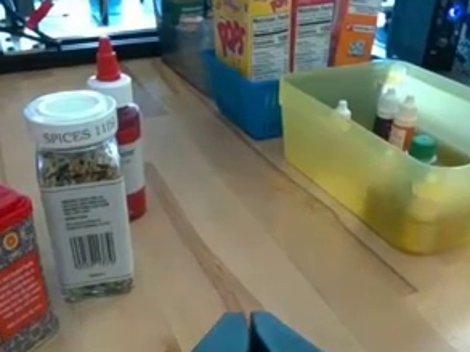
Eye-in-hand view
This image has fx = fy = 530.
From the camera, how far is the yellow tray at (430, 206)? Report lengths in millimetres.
Approximately 313 millimetres.

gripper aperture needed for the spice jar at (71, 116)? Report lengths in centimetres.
Approximately 4.1 centimetres.

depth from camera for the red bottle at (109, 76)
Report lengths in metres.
Approximately 0.318 metres.

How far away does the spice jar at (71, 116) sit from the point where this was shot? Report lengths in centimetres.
Approximately 24.4 centimetres.

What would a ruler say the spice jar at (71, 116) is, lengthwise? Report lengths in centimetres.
Approximately 11.1 centimetres.

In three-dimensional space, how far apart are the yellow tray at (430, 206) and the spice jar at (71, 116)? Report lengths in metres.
Approximately 0.212 metres.

